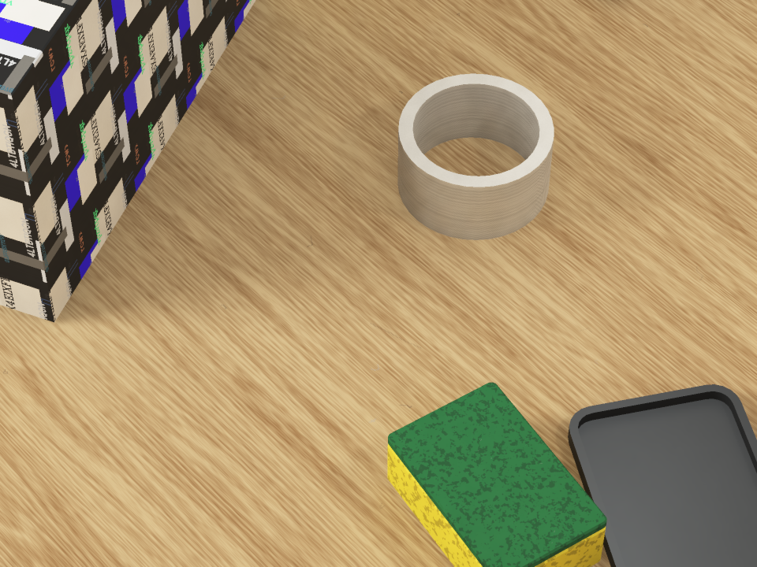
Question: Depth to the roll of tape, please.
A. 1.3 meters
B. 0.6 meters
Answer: A

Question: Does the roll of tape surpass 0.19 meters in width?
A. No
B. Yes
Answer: A

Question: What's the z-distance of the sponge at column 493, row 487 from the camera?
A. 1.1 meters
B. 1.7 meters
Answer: A

